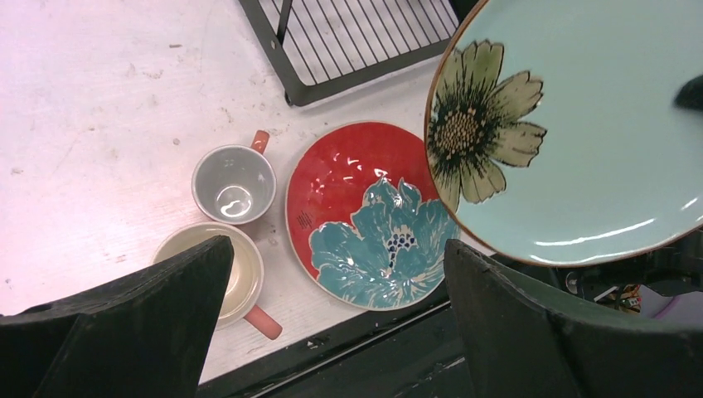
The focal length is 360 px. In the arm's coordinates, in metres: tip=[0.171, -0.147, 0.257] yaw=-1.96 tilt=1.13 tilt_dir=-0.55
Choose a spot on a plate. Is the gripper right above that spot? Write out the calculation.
Plate: pixel (372, 225)
Going straight down, the gripper lands at: (268, 266)
Offset right in the picture ≈ 0.115 m
Offset up in the picture ≈ 0.049 m
Picture right, in the arm's axes = (cos(yaw), sin(yaw)) = (cos(-1.96), sin(-1.96)) = (-0.379, -0.925)
Picture up, in the arm's axes = (-sin(yaw), cos(yaw)) = (0.925, -0.379)
Move = offset right · picture right + offset up · picture up = 0.115 · (-0.379, -0.925) + 0.049 · (0.925, -0.379) = (0.002, -0.125) m
New position = tip + move = (0.171, -0.147) + (0.002, -0.125) = (0.173, -0.272) m
Length of the move = √(0.002² + (-0.125)²) = 0.125 m
Lined up (within 0.02 m)? 0.125 ≥ 0.02, so no
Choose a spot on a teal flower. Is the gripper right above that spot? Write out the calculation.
Teal flower: pixel (376, 256)
Going straight down, the gripper lands at: (268, 266)
Offset right in the picture ≈ 0.120 m
Offset up in the picture ≈ 0.015 m
Picture right, in the arm's axes = (cos(yaw), sin(yaw)) = (cos(-1.96), sin(-1.96)) = (-0.379, -0.925)
Picture up, in the arm's axes = (-sin(yaw), cos(yaw)) = (0.925, -0.379)
Move = offset right · picture right + offset up · picture up = 0.120 · (-0.379, -0.925) + 0.015 · (0.925, -0.379) = (-0.032, -0.117) m
New position = tip + move = (0.171, -0.147) + (-0.032, -0.117) = (0.139, -0.264) m
Length of the move = √((-0.032)² + (-0.117)²) = 0.121 m
Lined up (within 0.02 m)? 0.121 ≥ 0.02, so no
